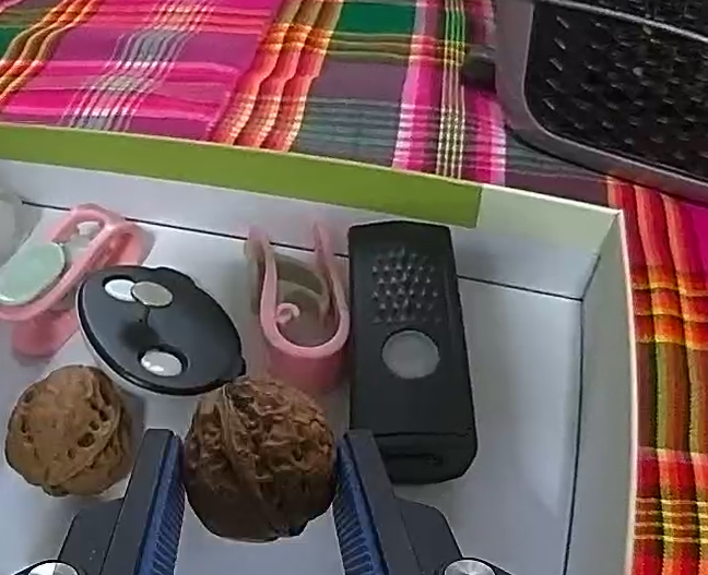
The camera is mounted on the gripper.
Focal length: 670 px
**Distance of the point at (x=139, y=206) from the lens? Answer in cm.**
19.8 cm

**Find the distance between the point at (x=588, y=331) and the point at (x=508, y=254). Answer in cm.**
3.0 cm

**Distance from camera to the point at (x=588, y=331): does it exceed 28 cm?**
No

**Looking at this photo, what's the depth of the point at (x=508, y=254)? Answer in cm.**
18.0 cm

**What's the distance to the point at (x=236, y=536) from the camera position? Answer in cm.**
11.1 cm

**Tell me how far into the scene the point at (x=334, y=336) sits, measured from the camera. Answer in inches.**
6.2 in

